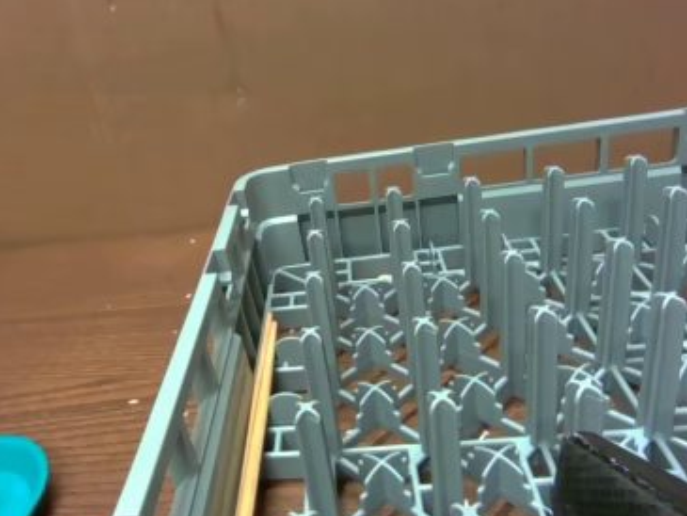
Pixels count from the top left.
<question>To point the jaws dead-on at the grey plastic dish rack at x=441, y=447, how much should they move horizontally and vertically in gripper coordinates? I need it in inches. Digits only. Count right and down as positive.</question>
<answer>(2.9, 4.3)</answer>
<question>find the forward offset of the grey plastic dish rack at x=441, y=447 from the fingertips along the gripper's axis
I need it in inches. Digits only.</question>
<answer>4.7</answer>
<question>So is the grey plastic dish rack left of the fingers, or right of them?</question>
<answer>right</answer>
